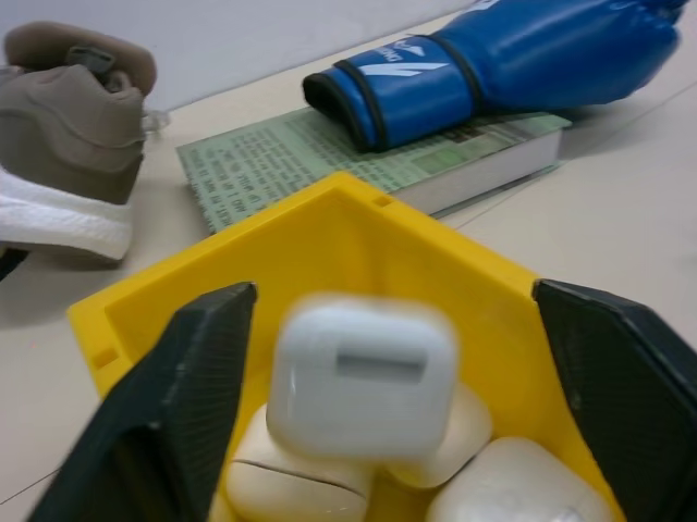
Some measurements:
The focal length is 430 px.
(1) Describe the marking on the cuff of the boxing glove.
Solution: The cuff has white slanted stripes and small white lettering.
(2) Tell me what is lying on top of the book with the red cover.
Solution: The book's cover is green rather than red, and a boxing glove is lying on it.
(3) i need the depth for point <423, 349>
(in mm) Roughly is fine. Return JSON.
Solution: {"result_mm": 116}
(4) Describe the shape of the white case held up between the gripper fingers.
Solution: A rounded square
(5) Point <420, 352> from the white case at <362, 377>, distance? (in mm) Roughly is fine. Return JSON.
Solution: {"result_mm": 17}
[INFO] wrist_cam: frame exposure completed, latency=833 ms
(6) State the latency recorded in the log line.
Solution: 833 ms
